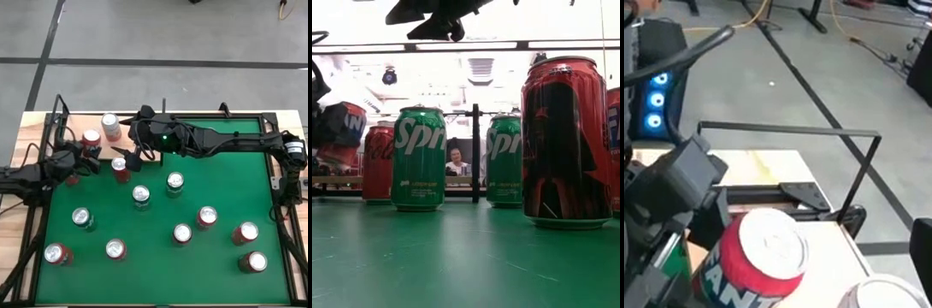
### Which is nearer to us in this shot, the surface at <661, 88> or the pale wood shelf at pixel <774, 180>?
The pale wood shelf at pixel <774, 180>

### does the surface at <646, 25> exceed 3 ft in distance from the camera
Yes

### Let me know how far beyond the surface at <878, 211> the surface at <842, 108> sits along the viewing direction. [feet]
About 3.0 ft

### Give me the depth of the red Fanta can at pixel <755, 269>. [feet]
About 0.9 ft

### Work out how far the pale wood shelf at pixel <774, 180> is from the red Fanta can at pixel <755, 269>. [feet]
About 1.2 ft

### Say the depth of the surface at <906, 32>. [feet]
About 15.6 ft

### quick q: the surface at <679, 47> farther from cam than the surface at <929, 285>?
Yes

